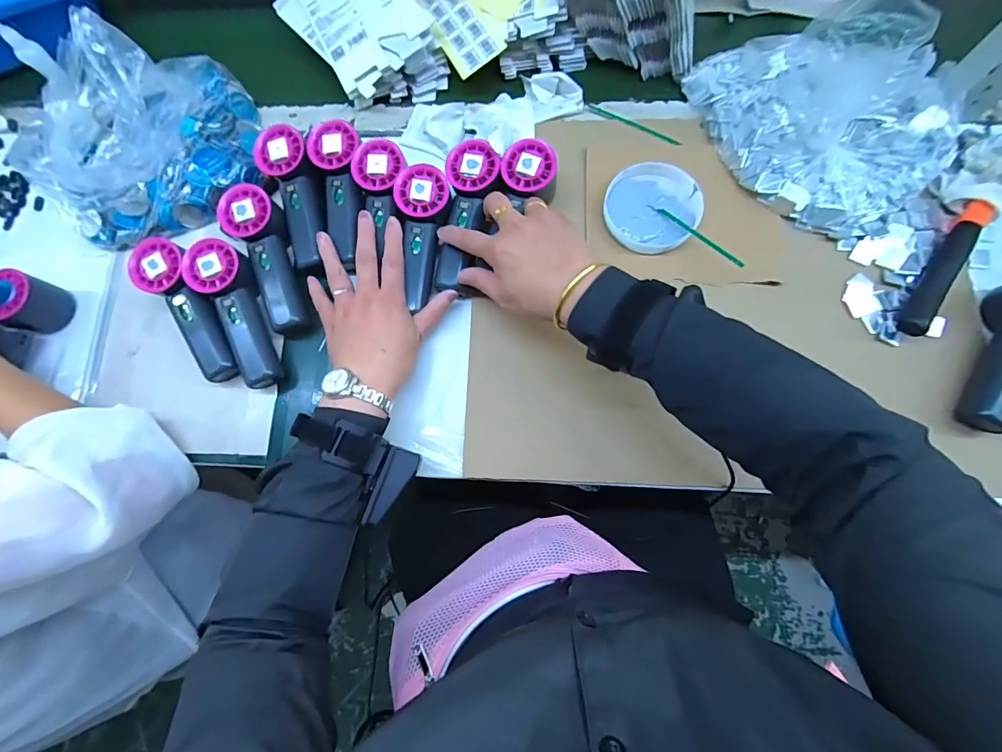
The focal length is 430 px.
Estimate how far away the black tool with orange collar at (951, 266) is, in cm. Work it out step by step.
Opposite edges: (984, 200), (905, 334)
True size ≈ 15.1 cm
Size in pixels = √((984 − 905)² + (334 − 200)²) = 156 px
Distance = focal length × true size / size in pixels = 430 × 15.1 / 156 = 41.6 cm
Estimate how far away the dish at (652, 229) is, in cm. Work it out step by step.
Opposite edges: (602, 208), (704, 208)
True size ≈ 11.0 cm
Size in pixels = 704 − 602 = 102 px
Distance = focal length × true size / size in pixels = 430 × 11.0 / 102 = 46.4 cm
